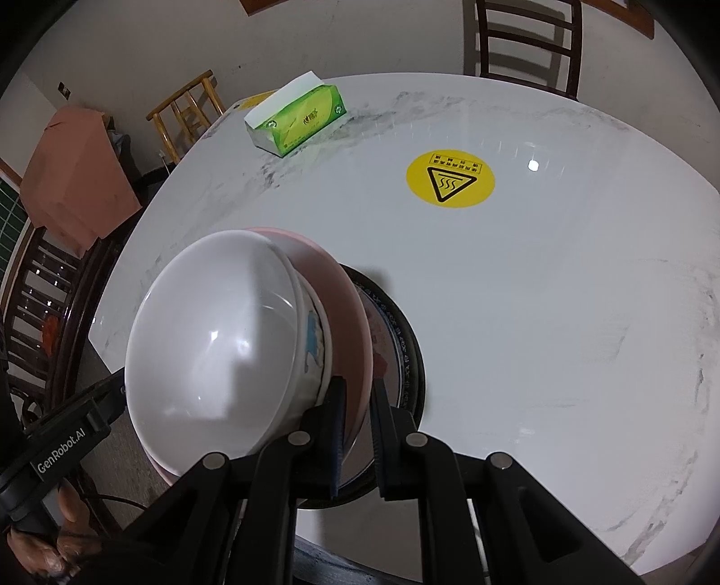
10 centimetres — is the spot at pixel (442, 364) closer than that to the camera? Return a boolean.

false

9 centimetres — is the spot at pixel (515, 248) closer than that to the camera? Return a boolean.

false

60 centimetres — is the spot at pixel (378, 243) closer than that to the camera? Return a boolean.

true

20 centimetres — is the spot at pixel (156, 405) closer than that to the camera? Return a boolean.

true

